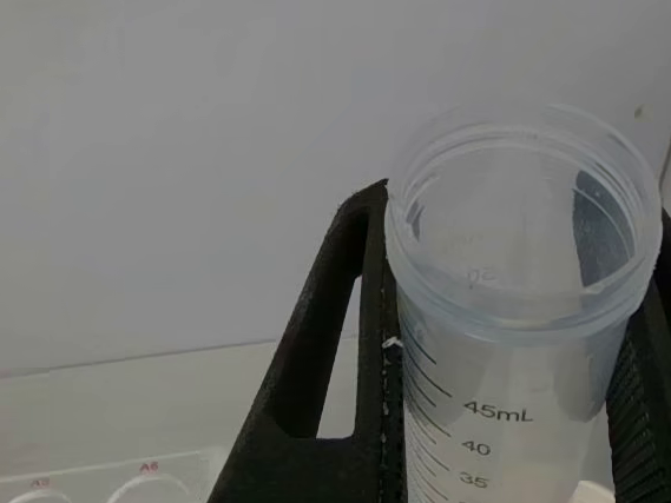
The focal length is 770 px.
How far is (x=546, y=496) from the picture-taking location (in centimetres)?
16.1

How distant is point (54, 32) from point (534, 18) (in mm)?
165

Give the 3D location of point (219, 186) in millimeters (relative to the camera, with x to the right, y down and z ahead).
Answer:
(-45, -26, 317)

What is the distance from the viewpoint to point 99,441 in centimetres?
36.6

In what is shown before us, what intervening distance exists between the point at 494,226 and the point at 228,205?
0.18 metres

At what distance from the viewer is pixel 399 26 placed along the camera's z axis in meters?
0.27

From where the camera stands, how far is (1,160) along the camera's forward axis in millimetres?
300

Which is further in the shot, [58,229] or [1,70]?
[58,229]

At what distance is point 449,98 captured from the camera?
11.58 inches

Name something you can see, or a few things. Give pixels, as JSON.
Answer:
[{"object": "empty clear test tube", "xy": [515, 332]}]

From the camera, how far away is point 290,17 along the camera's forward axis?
0.27 m

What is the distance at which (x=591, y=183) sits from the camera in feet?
0.48

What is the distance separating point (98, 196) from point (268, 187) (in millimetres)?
66

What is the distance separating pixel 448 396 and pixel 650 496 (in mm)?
41

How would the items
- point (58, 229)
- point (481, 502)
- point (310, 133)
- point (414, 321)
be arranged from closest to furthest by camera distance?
point (414, 321), point (481, 502), point (310, 133), point (58, 229)

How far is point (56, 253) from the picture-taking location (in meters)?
0.34

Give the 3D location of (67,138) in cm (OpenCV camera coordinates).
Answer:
(-9.7, -4.2, 29.5)

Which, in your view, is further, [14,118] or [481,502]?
[14,118]
